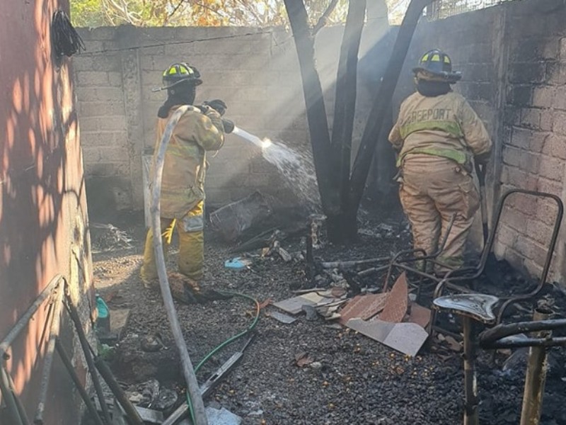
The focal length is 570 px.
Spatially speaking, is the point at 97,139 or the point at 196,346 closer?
the point at 196,346

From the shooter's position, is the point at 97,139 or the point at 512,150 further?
the point at 97,139

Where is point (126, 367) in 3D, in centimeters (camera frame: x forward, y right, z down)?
(406, -112, 111)

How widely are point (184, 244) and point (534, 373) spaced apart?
4093 mm

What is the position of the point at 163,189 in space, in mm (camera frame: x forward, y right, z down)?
(5434, -1147, -220)

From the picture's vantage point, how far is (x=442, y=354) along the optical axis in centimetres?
415

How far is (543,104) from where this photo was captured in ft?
16.0

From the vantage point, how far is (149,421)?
11.3 feet

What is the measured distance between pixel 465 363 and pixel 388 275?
2.79 metres

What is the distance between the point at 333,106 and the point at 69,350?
583 centimetres

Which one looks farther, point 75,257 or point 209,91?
point 209,91

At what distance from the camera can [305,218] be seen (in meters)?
7.64

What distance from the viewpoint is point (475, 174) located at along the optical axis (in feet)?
20.8

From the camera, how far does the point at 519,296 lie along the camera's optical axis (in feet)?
13.4

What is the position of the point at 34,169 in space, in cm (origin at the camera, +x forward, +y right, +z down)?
(277, -121, -21)

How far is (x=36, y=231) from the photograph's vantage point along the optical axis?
2.73 meters

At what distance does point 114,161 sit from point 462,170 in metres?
4.81

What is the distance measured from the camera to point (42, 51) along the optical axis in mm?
3119

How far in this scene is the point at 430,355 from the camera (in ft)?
13.7

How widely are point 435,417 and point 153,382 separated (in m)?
1.85

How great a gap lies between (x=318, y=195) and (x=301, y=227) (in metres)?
0.92

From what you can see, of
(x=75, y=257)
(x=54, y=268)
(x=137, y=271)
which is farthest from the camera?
(x=137, y=271)

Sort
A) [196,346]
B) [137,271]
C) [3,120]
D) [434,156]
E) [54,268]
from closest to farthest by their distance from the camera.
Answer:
[3,120]
[54,268]
[196,346]
[434,156]
[137,271]
